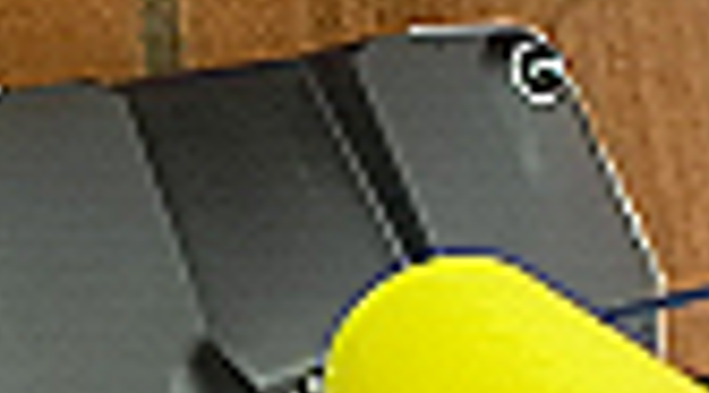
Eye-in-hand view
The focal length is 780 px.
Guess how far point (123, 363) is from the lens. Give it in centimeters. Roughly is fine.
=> 42 centimeters.
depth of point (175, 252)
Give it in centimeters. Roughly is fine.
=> 45 centimeters.
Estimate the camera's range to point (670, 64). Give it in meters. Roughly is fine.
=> 1.22 meters.
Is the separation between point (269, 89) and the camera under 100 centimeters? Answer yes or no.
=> Yes.
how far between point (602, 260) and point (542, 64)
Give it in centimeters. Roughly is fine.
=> 18 centimeters.
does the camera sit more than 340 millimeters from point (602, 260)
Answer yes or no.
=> Yes.
